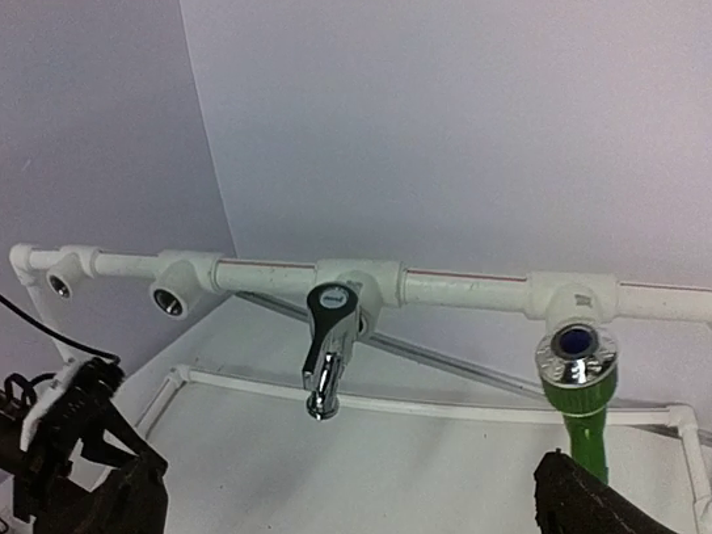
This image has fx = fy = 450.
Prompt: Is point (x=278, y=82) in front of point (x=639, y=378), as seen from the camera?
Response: no

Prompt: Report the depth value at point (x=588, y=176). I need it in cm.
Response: 50.3 cm

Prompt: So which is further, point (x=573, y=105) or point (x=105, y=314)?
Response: point (x=105, y=314)

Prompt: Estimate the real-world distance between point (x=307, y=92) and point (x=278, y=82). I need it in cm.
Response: 6.2 cm

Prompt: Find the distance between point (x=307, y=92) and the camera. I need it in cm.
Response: 67.7 cm

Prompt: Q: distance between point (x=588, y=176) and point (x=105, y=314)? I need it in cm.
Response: 82.6 cm

